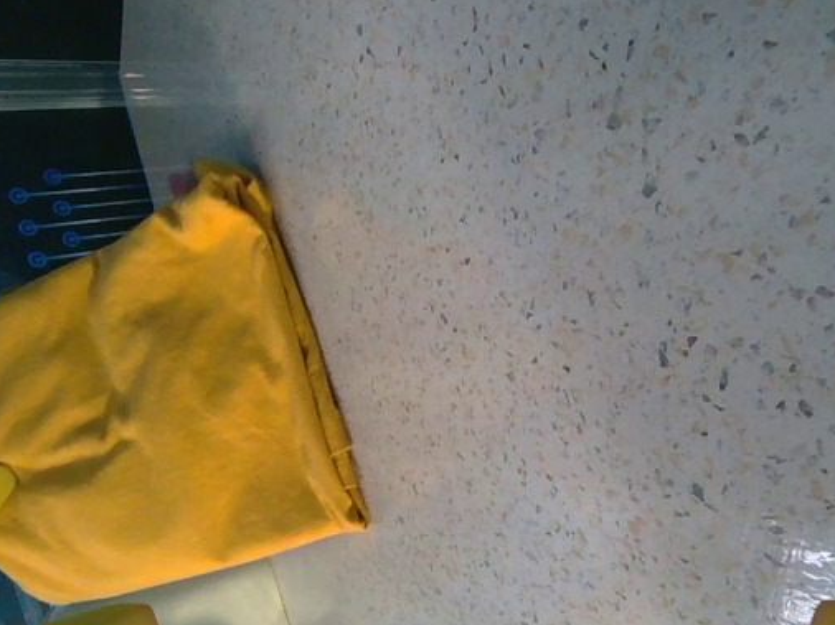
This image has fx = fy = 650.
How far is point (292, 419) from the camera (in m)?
0.36
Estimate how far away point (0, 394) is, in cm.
38.6
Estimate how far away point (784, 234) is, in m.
0.11
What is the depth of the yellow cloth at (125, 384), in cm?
39.9
